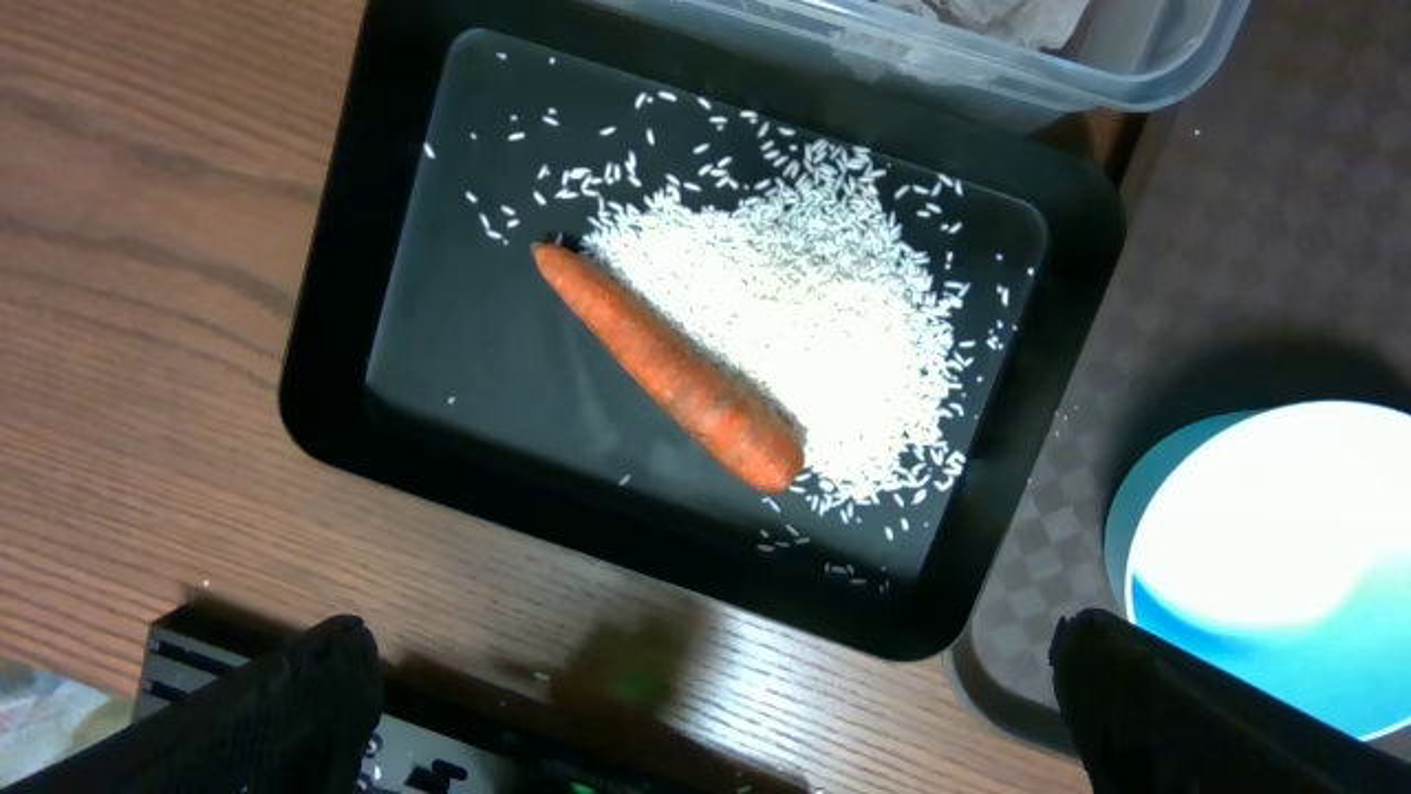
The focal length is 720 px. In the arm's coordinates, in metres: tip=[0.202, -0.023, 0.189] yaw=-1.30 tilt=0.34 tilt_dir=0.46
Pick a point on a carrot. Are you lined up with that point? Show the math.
Carrot: at (717, 409)
Where the gripper would land: (740, 435)
Offset right in the picture ≈ -0.008 m
Offset up in the picture ≈ 0.008 m
Picture right, in the arm's axes = (cos(yaw), sin(yaw)) = (cos(-1.30), sin(-1.30)) = (0.267, -0.964)
Picture up, in the arm's axes = (-sin(yaw), cos(yaw)) = (0.964, 0.267)
Move = offset right × picture right + offset up × picture up = -0.008 × (0.267, -0.964) + 0.008 × (0.964, 0.267) = (0.006, 0.010) m
Goal = tip + move = (0.202, -0.023) + (0.006, 0.010) = (0.208, -0.013) m
Distance to move = √(0.006² + 0.010²) = 0.012 m
Lined up (within 0.02 m)? 0.012 < 0.02, so yes
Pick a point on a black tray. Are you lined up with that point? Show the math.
Black tray: at (481, 340)
Where the gripper would land: (740, 435)
Offset right in the picture ≈ -0.108 m
Offset up in the picture ≈ 0.032 m
Picture right, in the arm's axes = (cos(yaw), sin(yaw)) = (cos(-1.30), sin(-1.30)) = (0.267, -0.964)
Picture up, in the arm's axes = (-sin(yaw), cos(yaw)) = (0.964, 0.267)
Move = offset right × picture right + offset up × picture up = -0.108 × (0.267, -0.964) + 0.032 × (0.964, 0.267) = (0.002, 0.113) m
Goal = tip + move = (0.202, -0.023) + (0.002, 0.113) = (0.204, 0.090) m
Distance to move = √(0.002² + 0.113²) = 0.113 m
Lined up (within 0.02 m)? 0.113 ≥ 0.02, so no
